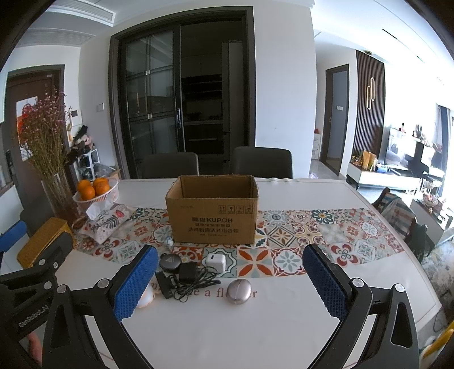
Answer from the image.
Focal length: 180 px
Report the depth value at the white charger cube. Report lengths in m.
Around 0.382 m
Please work out how wide the cardboard box at pixel [210, 209] is. Report lengths in m.
Around 0.226 m
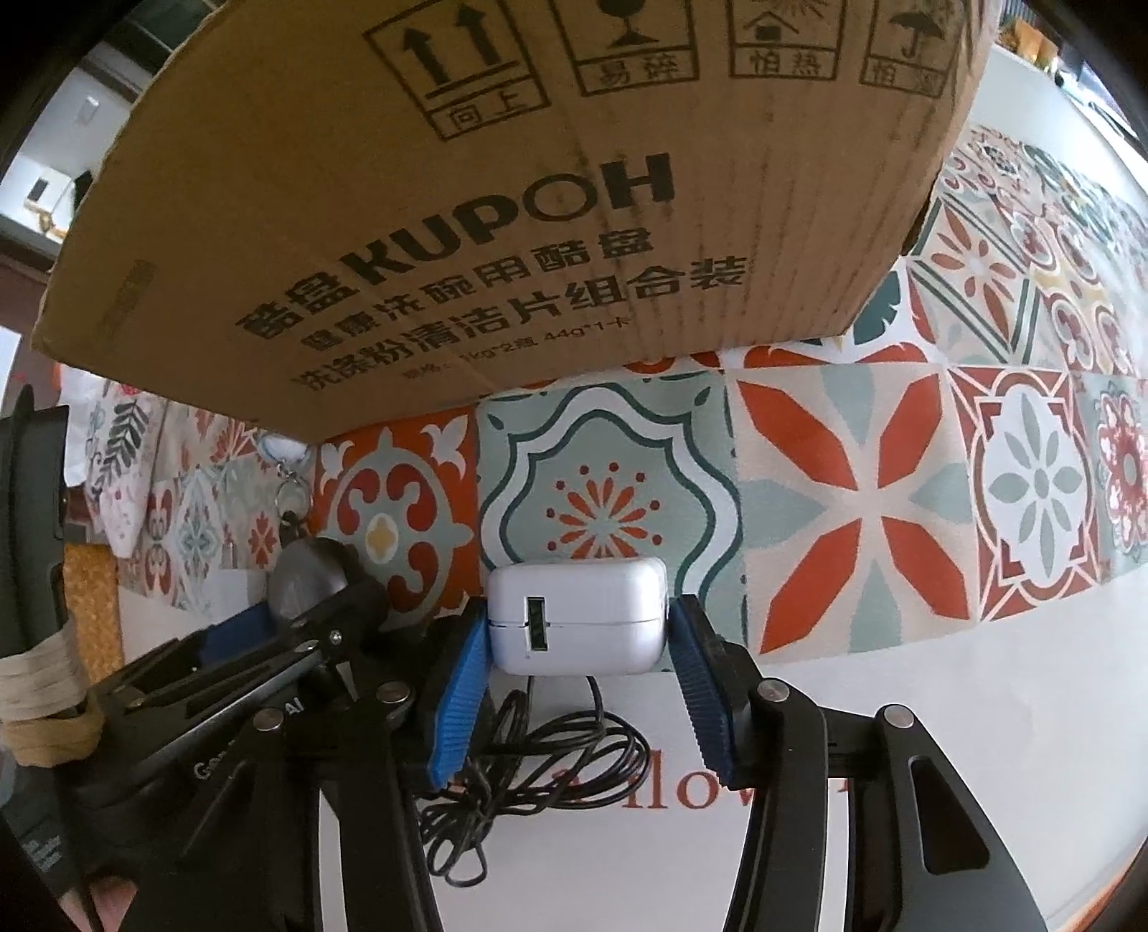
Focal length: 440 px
Report the depth value at the cardboard box. Report lengths in m.
Around 0.057 m
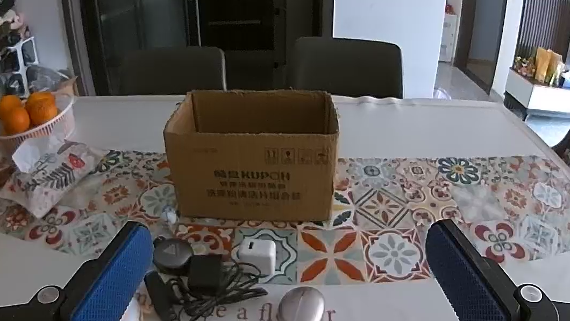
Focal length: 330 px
Report the depth value at the cardboard box. Report lengths in m.
Around 0.425 m
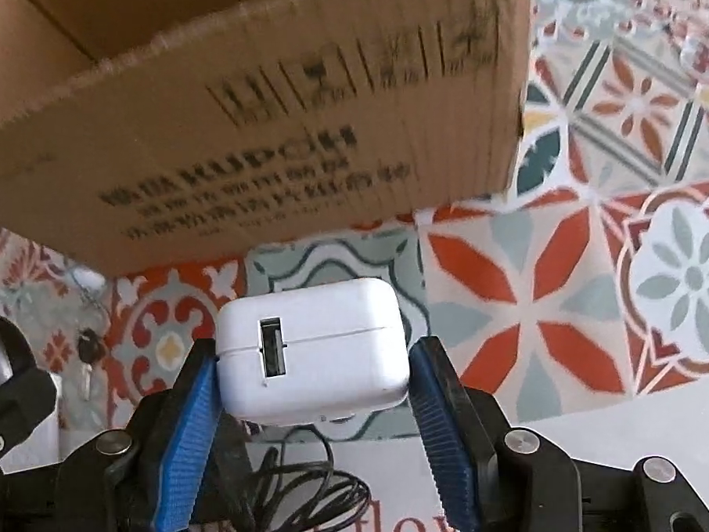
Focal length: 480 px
Report the depth value at the cardboard box. Report lengths in m.
Around 0.111 m
